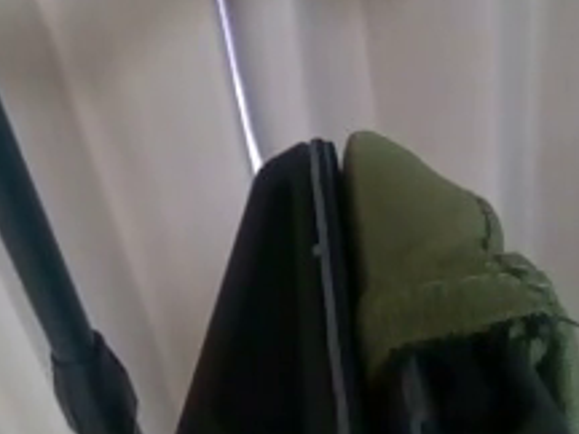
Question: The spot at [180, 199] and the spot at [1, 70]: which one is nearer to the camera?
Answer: spot at [1, 70]

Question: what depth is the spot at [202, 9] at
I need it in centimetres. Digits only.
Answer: 58.9

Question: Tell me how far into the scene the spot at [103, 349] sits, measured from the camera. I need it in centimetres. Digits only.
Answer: 36.8

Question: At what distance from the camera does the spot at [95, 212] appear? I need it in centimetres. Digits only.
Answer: 71.3

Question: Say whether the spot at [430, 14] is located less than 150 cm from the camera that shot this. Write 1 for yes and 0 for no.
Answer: 1

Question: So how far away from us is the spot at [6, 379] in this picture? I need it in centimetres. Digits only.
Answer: 76.3

